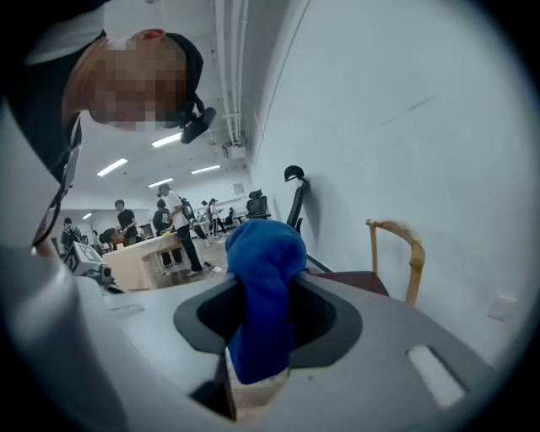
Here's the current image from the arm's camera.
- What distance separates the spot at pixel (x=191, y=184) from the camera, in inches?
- 187.1 inches
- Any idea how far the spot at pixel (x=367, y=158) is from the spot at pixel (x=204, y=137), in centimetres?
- 447.1 centimetres
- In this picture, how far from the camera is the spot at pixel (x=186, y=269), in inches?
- 84.4 inches
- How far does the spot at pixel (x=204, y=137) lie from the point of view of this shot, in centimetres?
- 347.6 centimetres
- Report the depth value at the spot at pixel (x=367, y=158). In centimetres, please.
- 52.9 centimetres
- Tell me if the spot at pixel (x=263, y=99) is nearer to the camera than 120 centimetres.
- no
